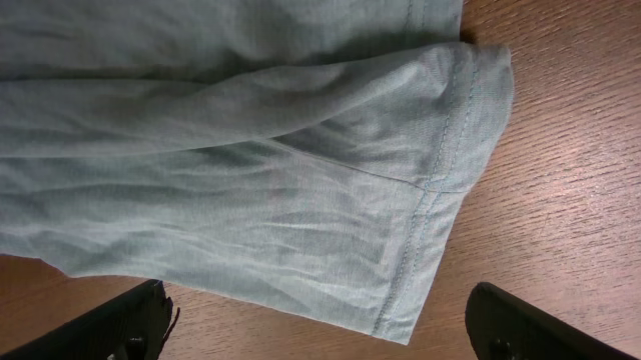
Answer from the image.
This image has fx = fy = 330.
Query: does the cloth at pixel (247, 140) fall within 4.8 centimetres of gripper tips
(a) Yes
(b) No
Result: b
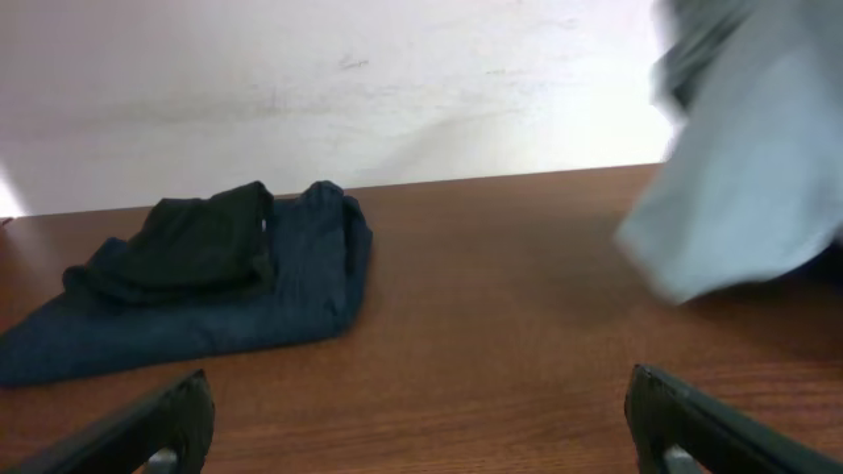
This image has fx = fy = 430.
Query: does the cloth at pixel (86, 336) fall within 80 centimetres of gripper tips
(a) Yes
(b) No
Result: a
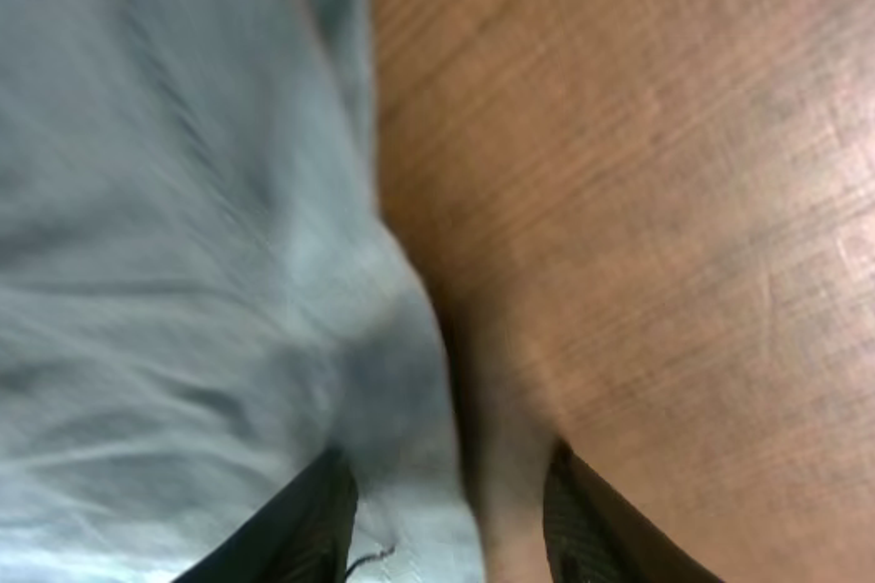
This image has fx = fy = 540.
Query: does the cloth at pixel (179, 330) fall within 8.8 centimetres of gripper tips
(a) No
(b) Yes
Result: b
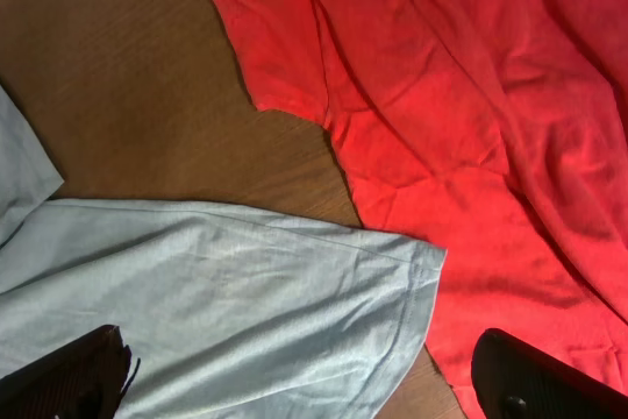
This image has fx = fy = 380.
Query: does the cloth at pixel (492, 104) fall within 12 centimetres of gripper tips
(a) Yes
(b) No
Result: b
